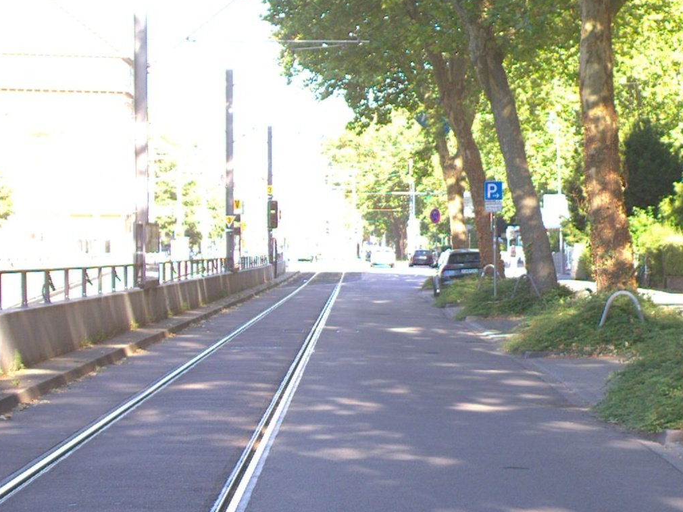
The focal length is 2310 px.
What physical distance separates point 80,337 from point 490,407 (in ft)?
28.0

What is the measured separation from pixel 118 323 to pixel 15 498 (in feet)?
65.6

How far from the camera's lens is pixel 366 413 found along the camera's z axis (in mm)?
21377

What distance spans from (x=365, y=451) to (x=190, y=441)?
5.26 feet

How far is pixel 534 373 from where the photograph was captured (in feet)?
93.6

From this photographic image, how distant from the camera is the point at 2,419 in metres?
20.1

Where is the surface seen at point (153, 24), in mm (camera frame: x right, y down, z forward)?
(-3449, -4213, 42546)

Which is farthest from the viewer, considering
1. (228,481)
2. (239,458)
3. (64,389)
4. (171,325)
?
(171,325)

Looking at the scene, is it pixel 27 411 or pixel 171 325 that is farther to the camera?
pixel 171 325

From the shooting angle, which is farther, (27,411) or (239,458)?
(27,411)

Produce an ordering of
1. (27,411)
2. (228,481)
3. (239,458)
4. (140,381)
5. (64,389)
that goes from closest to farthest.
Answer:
(228,481) → (239,458) → (27,411) → (64,389) → (140,381)

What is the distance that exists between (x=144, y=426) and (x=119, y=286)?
15930mm

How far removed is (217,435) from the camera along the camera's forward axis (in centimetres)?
1877

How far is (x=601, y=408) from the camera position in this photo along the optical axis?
2273 centimetres

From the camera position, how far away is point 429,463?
1639 cm

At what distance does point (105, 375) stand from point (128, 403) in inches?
202

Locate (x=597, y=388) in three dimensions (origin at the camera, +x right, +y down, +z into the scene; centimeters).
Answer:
(284, 146, 2559)

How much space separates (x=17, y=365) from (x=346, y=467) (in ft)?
29.9

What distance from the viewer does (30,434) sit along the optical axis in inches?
744

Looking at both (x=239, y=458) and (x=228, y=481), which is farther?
(x=239, y=458)

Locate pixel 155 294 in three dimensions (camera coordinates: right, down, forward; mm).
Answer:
(-3175, 661, 39536)

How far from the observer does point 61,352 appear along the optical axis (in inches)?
1103

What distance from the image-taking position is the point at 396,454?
17.0 meters
